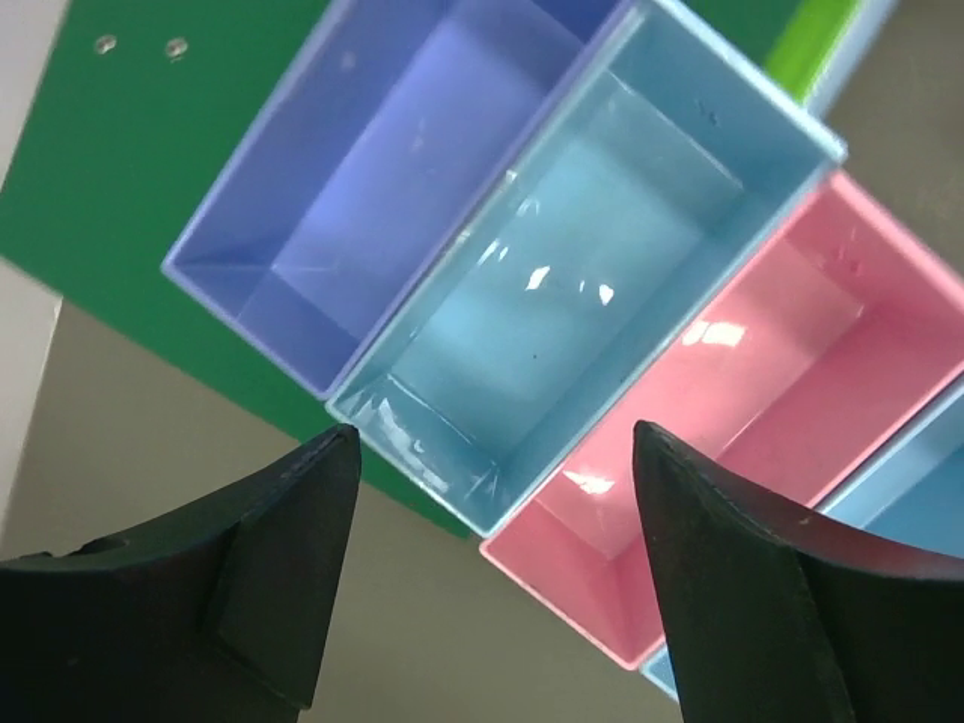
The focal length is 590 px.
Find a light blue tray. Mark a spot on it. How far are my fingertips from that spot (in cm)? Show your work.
Where the fingertips would meet: pixel (493, 438), depth ≈ 14.9 cm
Light blue tray: pixel (674, 158), depth ≈ 23.9 cm
Ahead = object depth - fingertip depth = 23.9 - 14.9 = 9.0 cm
Right of the fingertips ≈ 7.4 cm
Down from the fingertips ≈ -10.2 cm
Distance = √(ahead² + right² + down²) = √(9.0² + 7.4² + (-10.2)²) = 15.5 cm
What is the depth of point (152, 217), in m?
0.273
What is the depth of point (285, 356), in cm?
20.4
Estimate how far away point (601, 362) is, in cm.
24.3
